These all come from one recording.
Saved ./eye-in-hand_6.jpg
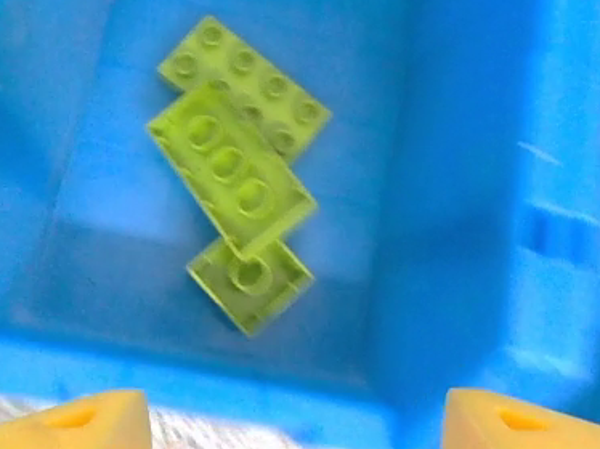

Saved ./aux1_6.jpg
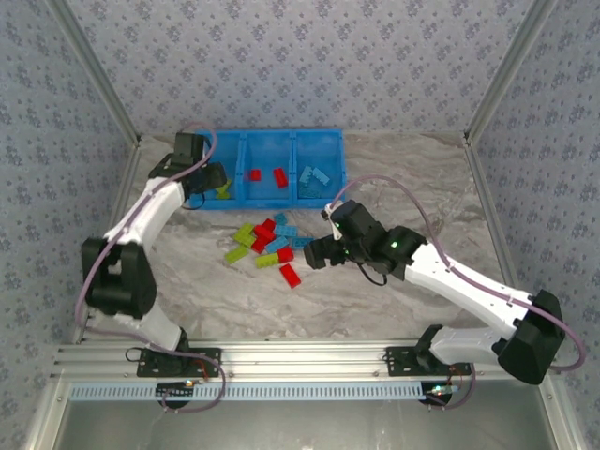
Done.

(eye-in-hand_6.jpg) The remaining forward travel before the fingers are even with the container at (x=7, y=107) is 3.4 inches.
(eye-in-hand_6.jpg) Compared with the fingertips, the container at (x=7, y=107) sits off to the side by 2.9 inches to the left.
